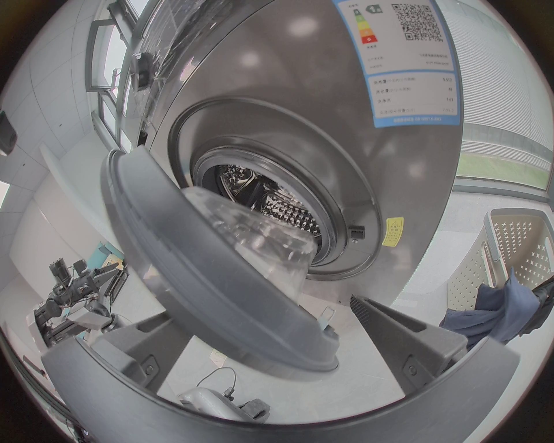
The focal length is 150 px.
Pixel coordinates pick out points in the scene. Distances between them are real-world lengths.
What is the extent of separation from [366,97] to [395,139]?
0.037m

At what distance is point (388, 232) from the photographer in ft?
0.502

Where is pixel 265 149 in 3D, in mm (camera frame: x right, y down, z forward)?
(-13, -79, 156)

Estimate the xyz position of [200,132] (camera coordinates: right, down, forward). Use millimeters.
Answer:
(-103, -120, 172)

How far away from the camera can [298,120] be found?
4.36 inches

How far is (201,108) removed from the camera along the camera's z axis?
0.446 ft

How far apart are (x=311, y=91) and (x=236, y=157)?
121mm

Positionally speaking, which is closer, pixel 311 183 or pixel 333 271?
pixel 311 183

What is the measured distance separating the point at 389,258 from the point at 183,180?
1.420 feet

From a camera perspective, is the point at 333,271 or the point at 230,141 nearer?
the point at 230,141

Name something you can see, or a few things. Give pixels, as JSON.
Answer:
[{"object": "laundry basket", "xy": [519, 242]}, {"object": "drum", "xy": [259, 196]}]

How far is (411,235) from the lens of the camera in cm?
13.7

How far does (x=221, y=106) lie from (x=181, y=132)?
104 millimetres

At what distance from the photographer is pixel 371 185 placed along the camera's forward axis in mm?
124

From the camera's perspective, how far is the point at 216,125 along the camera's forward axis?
15.3cm

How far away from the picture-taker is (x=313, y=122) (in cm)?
10.6

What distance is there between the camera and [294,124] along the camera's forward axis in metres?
0.116

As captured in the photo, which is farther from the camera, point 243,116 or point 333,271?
point 333,271
